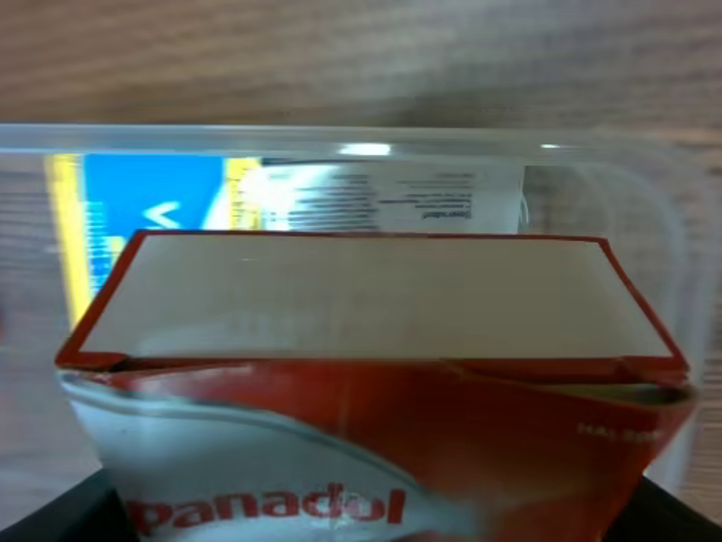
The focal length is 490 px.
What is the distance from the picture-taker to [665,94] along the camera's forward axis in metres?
0.164

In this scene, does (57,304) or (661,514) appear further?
(57,304)

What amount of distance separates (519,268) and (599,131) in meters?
0.133

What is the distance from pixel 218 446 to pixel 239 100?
0.165 metres

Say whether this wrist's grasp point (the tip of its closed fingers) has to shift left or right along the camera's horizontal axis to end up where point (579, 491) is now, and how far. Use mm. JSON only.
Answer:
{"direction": "right", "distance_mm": 26}

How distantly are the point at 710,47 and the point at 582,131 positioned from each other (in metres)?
0.045

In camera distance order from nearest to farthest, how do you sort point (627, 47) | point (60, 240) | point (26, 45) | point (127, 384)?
point (127, 384), point (627, 47), point (26, 45), point (60, 240)

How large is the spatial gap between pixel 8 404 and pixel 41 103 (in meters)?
0.165

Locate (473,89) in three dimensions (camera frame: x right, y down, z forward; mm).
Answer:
(40, -65, 174)

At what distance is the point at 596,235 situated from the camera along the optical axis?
7.17 inches

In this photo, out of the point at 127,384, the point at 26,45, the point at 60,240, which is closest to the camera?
the point at 127,384

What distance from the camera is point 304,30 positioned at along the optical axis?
179mm

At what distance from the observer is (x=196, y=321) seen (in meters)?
0.052

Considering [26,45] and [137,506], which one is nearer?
[137,506]

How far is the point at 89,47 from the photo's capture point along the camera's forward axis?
19.5cm

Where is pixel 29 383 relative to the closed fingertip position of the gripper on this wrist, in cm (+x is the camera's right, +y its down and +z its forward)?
(-17.6, 2.5, 16.2)

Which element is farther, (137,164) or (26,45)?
(26,45)

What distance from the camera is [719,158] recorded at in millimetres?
167

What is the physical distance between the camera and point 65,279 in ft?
0.760

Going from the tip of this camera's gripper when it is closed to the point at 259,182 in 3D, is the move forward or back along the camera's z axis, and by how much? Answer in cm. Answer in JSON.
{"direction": "forward", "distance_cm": 6.6}

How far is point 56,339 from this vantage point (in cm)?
24.4

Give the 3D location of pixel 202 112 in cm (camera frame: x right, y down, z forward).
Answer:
(-6.3, -6.3, 19.5)

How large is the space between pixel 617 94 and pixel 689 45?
2.5 centimetres

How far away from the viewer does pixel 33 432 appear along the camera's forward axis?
0.878ft

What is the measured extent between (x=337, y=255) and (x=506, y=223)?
0.131 metres

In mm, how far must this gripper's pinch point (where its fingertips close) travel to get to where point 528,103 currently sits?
136

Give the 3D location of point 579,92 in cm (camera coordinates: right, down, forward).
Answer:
(7.6, -6.2, 16.8)
